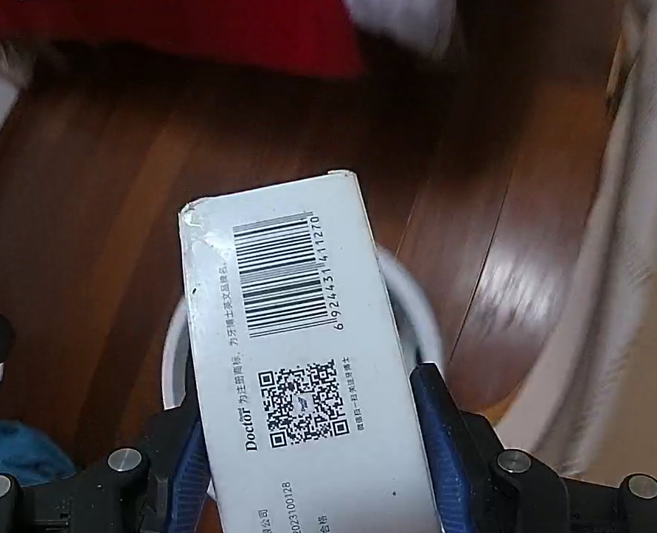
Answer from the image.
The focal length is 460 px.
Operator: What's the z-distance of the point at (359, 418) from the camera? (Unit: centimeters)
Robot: 9.1cm
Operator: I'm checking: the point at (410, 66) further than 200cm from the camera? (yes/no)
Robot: No
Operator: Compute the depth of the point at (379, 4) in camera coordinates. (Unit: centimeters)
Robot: 46.7cm
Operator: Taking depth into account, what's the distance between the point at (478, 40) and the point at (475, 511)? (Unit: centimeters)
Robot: 78.1cm
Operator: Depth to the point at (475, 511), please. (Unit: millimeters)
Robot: 65mm
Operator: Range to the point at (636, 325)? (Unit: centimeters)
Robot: 13.1cm
